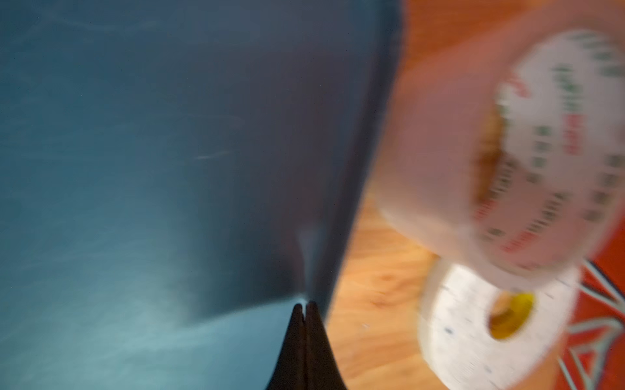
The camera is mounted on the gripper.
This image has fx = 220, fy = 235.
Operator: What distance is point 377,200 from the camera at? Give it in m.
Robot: Around 0.111 m.
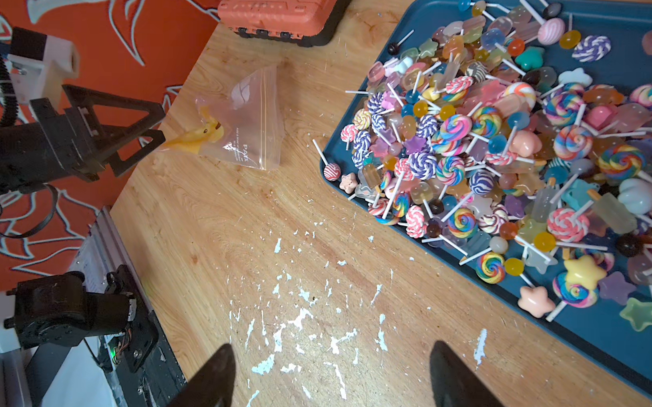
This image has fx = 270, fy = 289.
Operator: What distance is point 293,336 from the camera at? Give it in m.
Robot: Around 0.328 m.
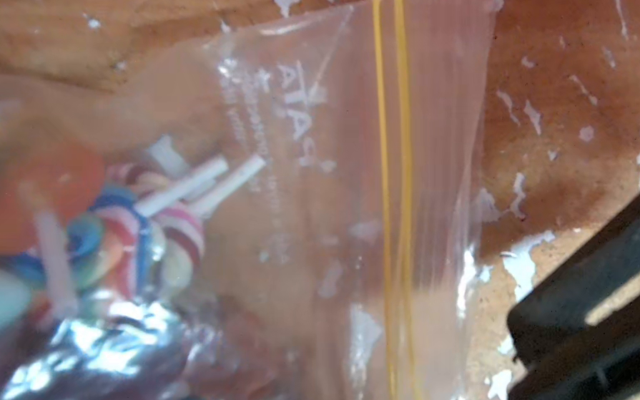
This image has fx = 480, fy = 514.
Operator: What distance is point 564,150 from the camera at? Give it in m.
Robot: Around 0.142 m.
